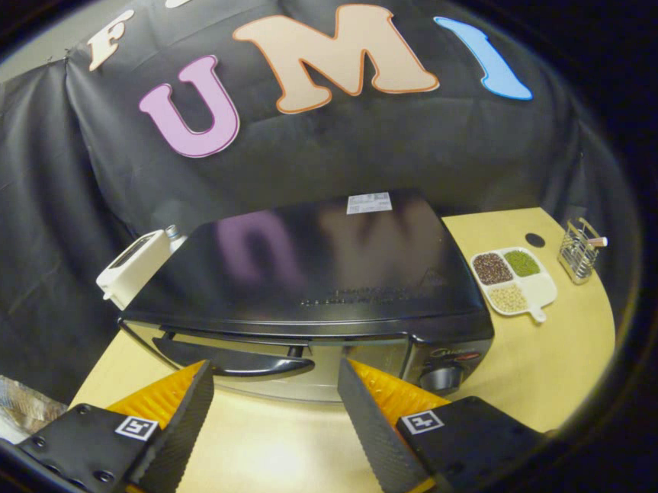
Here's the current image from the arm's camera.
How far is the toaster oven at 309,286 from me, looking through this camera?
7 in
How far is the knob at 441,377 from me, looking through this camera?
5 in
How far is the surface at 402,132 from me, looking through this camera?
18 in
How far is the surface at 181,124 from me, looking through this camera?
19 in
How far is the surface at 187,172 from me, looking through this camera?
22 in
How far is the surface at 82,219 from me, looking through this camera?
20 in
